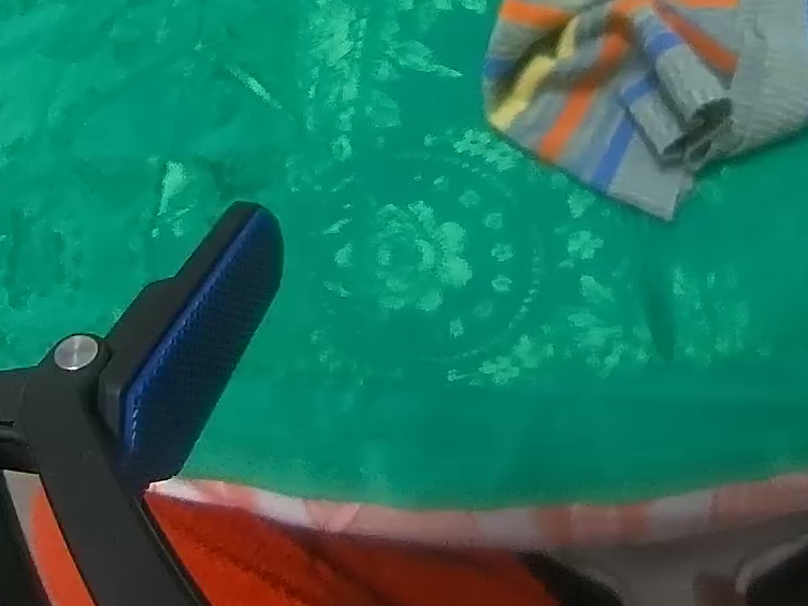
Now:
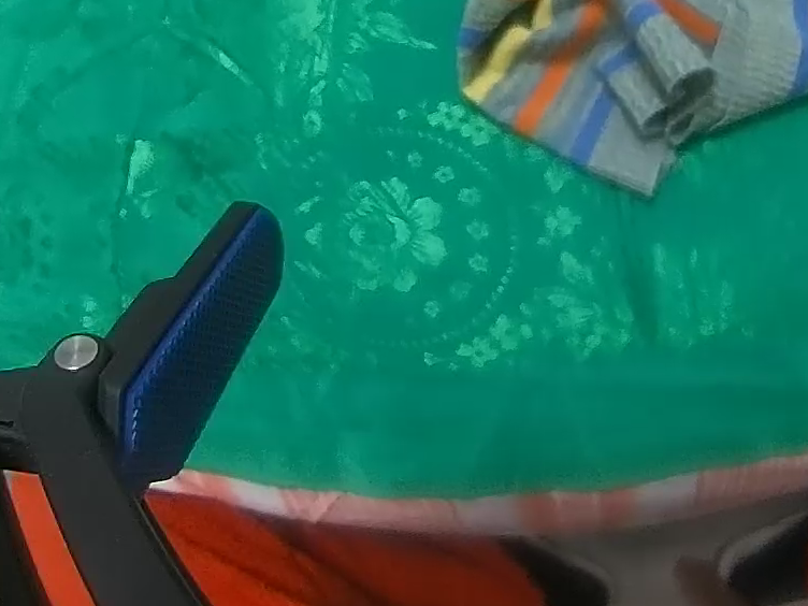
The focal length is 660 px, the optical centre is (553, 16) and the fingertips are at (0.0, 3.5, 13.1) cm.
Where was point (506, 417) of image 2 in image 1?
[528, 431]
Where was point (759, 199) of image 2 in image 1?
[775, 221]
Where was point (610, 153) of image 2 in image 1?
[631, 178]
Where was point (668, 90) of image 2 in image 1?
[687, 118]
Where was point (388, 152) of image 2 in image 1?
[415, 176]
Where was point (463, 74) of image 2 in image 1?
[489, 102]
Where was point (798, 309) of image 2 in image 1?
out of view
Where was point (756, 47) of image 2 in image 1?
[774, 74]
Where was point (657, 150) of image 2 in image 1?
[676, 176]
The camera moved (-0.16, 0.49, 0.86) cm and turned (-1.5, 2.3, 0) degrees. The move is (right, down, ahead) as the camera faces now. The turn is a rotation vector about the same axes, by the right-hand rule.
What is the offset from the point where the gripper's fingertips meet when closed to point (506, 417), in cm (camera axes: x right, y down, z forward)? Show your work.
In image 1: (528, 431)
Lens distortion: too large to triangulate
Depth: about 21.8 cm
Right of the camera: about -1.8 cm
Down from the camera: about 15.3 cm
From the fingertips = (right, down, depth) - fingertips = (-1.8, 15.3, 21.8) - (0.0, 3.5, 13.1) = (-1.8, 11.8, 8.7) cm
Between the fingers? no
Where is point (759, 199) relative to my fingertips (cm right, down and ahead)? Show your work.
In image 1: (775, 221)
Lens distortion: too large to triangulate
Depth: about 26.1 cm
Right of the camera: about 8.7 cm
Down from the camera: about 7.7 cm
From the fingertips = (right, down, depth) - fingertips = (8.7, 7.7, 26.1) - (0.0, 3.5, 13.1) = (8.7, 4.2, 13.0) cm
Between the fingers? no
